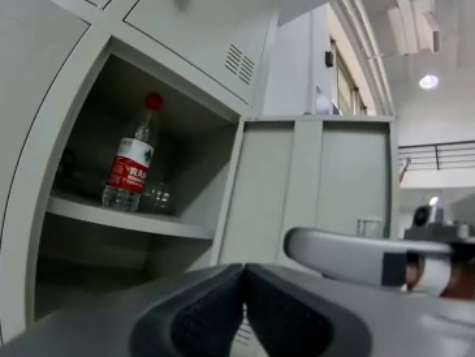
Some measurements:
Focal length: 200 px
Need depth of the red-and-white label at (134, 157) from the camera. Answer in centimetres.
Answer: The depth is 31.4 cm.
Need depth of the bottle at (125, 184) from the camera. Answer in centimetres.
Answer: The depth is 30.1 cm.
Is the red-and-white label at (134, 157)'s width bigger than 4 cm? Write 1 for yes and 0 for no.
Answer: 1
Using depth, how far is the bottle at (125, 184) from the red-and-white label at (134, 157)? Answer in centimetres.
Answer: Best guess: 4.9 cm.
